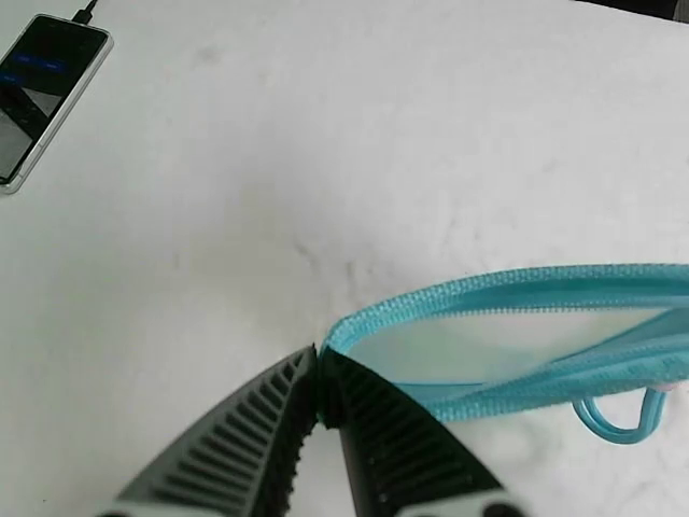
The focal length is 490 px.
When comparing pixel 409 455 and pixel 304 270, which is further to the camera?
pixel 304 270

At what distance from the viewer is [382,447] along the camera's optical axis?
0.302 ft

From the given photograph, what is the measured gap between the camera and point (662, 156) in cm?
31.7

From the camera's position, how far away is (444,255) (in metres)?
0.31

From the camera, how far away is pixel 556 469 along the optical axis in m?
0.29

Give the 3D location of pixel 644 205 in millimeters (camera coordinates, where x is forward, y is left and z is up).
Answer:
(313, -198, 30)

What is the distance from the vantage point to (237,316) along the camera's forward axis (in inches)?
11.92

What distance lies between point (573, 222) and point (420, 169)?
0.334ft

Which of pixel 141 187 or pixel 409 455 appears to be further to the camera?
pixel 141 187

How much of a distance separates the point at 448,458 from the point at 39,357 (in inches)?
11.44

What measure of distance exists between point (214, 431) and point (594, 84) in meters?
0.33

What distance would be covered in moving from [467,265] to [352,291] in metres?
0.07

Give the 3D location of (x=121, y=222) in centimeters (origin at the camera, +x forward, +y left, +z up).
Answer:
(30.8, 13.3, 1.9)

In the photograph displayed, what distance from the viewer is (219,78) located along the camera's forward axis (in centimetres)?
31.9

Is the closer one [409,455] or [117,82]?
[409,455]

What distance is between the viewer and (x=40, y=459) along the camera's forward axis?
28.9 centimetres

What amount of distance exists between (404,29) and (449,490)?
30.7cm

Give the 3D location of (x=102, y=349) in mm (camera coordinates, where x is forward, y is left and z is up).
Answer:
(299, 140, -59)

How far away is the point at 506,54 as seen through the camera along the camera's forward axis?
322 millimetres

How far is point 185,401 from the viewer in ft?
0.97

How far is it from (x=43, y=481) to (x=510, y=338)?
0.28 m
